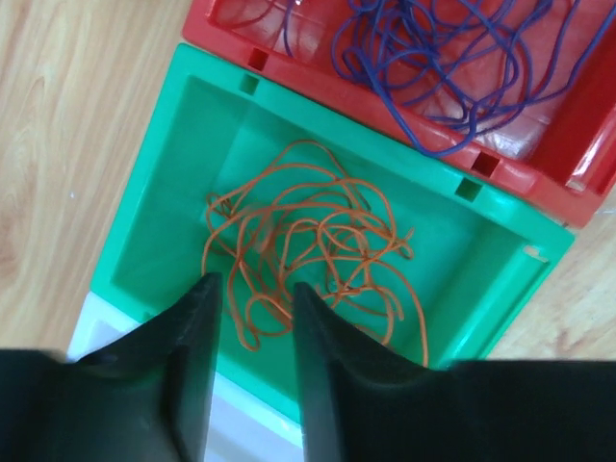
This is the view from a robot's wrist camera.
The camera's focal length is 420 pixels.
- Along the direction of approach, how far does the red bin at <603, 125> lie ahead of the tips?
Options: 1.0 in | 7.9 in | 4.0 in | 2.0 in
- 2.0 in
- In this image, how far are the gripper's fingertips from the green bin at <131, 231>?
Options: 4.4 in | 11.4 in | 2.7 in | 7.1 in
- 2.7 in
- State whether the red bin at <603, 125> appears left or right of the gripper.
Options: left | right
- right
